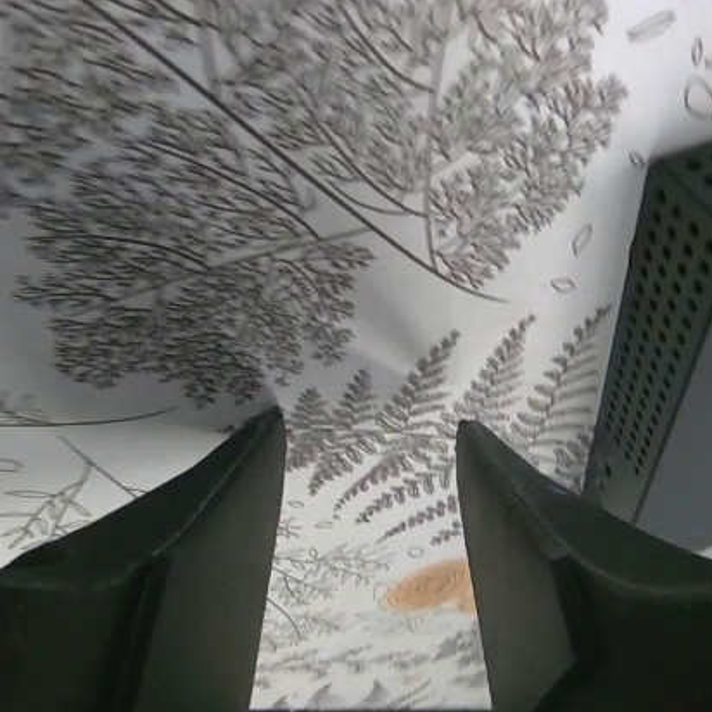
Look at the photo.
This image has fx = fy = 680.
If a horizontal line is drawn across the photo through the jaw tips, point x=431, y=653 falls below it.
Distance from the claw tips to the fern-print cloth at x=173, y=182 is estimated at 0.071 m.
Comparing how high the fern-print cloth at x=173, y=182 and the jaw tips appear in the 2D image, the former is higher.
